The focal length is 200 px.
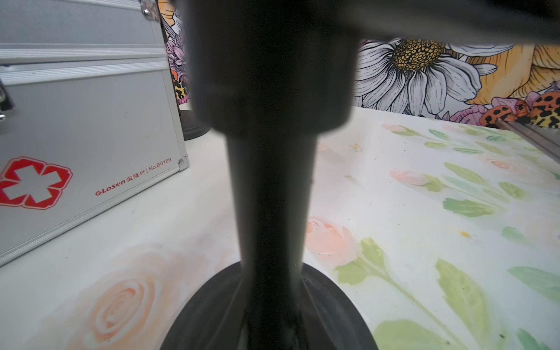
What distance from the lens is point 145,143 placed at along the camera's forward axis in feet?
0.655

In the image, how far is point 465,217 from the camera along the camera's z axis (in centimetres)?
20.0

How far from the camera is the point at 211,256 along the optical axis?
6.10 inches

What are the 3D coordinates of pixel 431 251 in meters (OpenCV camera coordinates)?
(0.133, 0.065, 0.166)

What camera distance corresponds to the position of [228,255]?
156 mm

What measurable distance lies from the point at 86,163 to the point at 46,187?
0.028m

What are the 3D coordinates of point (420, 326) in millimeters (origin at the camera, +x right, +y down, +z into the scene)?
(90, 90, 120)

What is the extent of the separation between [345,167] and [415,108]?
420 mm

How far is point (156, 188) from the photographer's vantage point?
220 millimetres

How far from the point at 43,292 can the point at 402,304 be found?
0.239 meters

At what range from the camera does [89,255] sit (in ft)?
0.499

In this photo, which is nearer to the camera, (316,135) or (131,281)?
(316,135)

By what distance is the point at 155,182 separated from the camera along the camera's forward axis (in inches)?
8.72

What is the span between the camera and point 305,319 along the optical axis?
6.5 centimetres

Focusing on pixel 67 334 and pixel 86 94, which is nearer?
pixel 67 334

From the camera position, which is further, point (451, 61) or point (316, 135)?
point (451, 61)

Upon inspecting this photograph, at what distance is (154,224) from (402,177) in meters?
0.292

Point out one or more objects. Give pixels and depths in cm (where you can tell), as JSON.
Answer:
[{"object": "collar", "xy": [273, 76]}, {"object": "pole", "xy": [270, 197]}, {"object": "case", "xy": [76, 121], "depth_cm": 15.0}]
